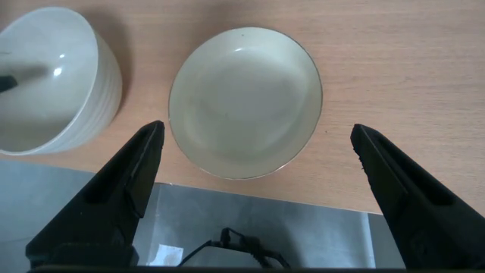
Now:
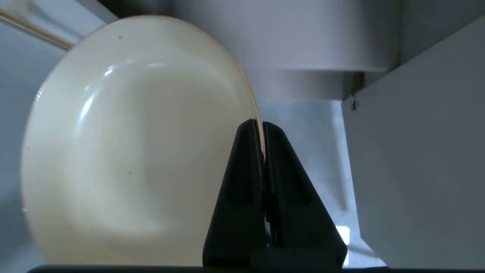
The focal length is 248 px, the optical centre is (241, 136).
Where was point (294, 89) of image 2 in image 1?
hidden
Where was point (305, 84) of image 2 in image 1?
hidden
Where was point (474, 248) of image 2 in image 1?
out of view
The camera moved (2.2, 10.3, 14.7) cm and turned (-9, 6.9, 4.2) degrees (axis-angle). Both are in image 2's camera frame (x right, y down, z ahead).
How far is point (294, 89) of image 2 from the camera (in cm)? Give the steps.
In image 1: hidden, so can't triangulate
Depth ≈ 72.9 cm
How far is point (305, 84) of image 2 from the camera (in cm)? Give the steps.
In image 1: hidden, so can't triangulate
Depth ≈ 72.3 cm
